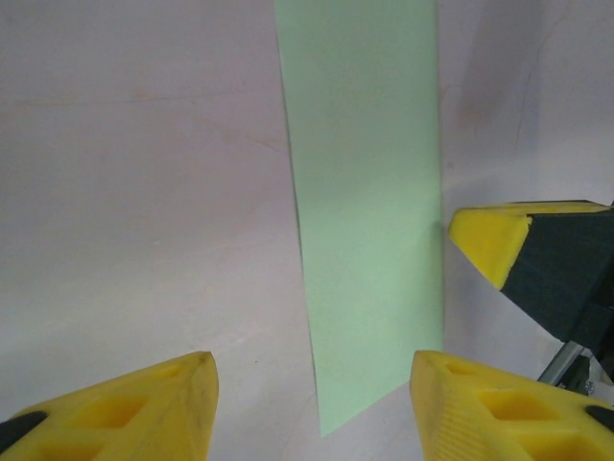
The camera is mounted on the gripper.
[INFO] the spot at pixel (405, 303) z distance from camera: 8 inches
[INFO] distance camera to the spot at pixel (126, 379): 3 inches
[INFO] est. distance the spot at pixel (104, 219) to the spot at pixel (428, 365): 4 inches
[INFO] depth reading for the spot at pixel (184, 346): 5 inches
